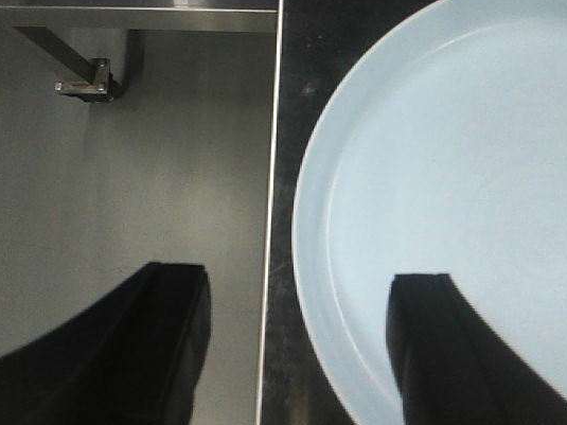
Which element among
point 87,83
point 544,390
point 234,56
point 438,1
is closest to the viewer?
point 544,390

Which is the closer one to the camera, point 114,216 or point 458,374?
point 458,374

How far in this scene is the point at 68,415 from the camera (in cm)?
7.1

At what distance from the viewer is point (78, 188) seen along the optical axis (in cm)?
102.7

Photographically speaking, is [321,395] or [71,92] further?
[71,92]

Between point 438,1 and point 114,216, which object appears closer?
point 438,1

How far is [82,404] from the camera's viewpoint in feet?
0.246

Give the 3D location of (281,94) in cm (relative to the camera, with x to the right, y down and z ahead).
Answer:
(-0.1, -5.1, 22.3)

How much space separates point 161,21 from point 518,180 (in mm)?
574

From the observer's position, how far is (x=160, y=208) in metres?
1.010

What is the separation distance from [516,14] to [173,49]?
0.950 meters

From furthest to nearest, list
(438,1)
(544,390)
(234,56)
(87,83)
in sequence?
(234,56)
(87,83)
(438,1)
(544,390)

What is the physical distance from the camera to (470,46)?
7.96 inches

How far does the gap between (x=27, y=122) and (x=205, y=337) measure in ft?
3.570

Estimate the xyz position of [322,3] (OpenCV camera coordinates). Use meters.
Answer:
(0.017, -0.090, 0.223)

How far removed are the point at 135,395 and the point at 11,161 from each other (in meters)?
1.103

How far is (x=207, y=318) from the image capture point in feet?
0.366

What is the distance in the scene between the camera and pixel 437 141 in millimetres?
198

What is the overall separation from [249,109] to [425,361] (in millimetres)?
971

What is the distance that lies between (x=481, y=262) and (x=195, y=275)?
121mm

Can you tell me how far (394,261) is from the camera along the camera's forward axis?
193mm

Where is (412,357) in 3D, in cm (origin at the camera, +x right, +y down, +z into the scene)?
(2.2, 2.4, 9.0)

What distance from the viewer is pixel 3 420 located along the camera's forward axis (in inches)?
2.50
